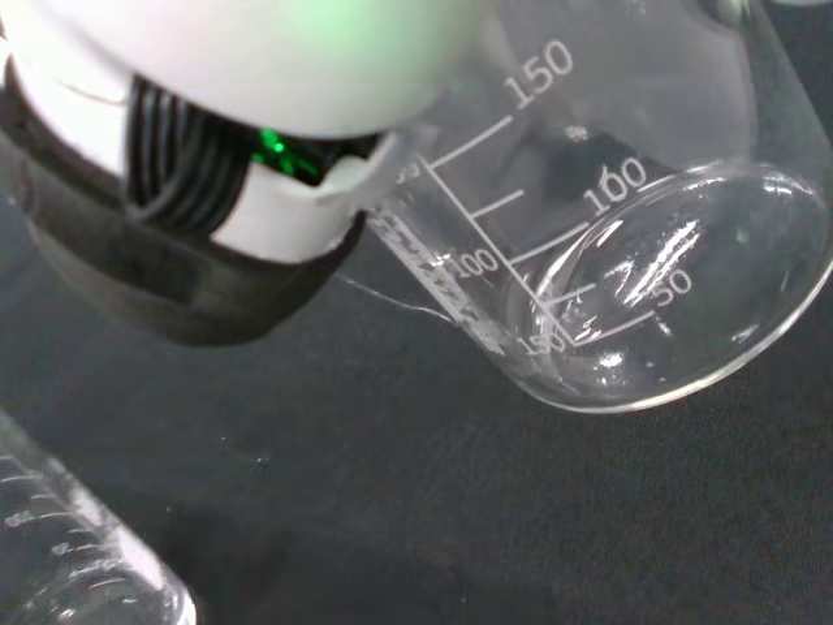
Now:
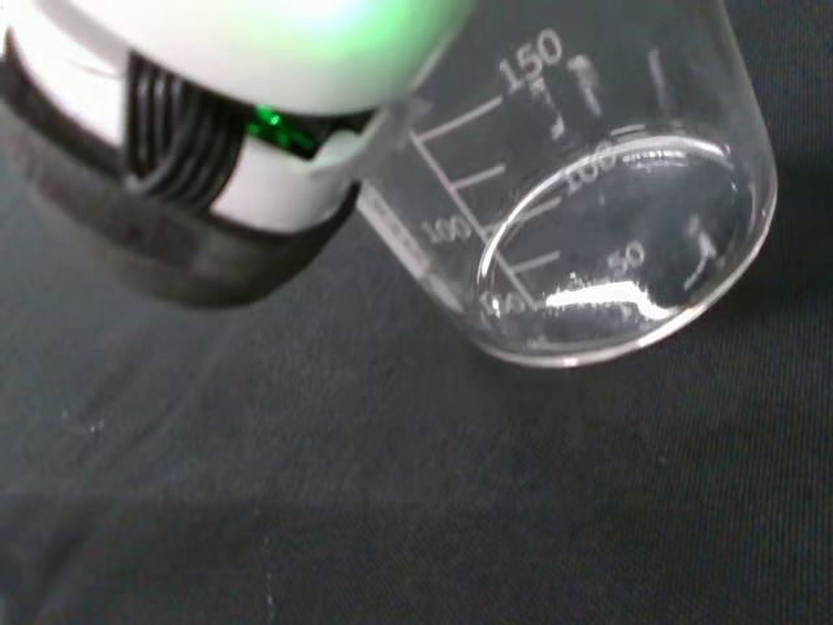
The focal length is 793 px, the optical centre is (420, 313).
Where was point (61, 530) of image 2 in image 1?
[250, 542]
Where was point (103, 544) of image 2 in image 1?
[298, 564]
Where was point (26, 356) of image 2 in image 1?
[165, 366]
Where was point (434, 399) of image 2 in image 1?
[596, 512]
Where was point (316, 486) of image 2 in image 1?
[499, 558]
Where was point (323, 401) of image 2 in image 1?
[494, 489]
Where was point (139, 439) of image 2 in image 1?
[316, 478]
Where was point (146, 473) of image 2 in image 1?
[329, 510]
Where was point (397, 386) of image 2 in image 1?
[562, 493]
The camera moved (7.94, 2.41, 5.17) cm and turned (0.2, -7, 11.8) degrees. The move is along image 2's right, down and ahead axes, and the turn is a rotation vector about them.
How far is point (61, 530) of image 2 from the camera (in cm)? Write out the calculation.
In image 1: (250, 542)
Lens distortion: small
Without the rotation = (250, 542) rotated by (-0.2, 7, -11.8) degrees = (398, 561)
Shift in x = 398 − 61 = 337 px
Pixels from centre = 398 − 420 = -22 px
Depth = (focal length × move right − pixels from centre × move ahead) / shift = (793 × 7.94 − (-22) × 5.17) / 337 = (6296.42 − (-113.74)) / 337 = 6410.16 / 337 = 19.0 cm
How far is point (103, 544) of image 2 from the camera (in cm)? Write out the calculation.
In image 1: (298, 564)
Lens distortion: small
Without the rotation = (298, 564) rotated by (-0.2, 7, -11.8) degrees = (449, 575)
Shift in x = 449 − 103 = 346 px
Pixels from centre = 449 − 420 = 29 px
Depth = (focal length × move right − pixels from centre × move ahead) / shift = (793 × 7.94 − 29 × 5.17) / 346 = (6296.42 − 149.93) / 346 = 6146.49 / 346 = 17.8 cm
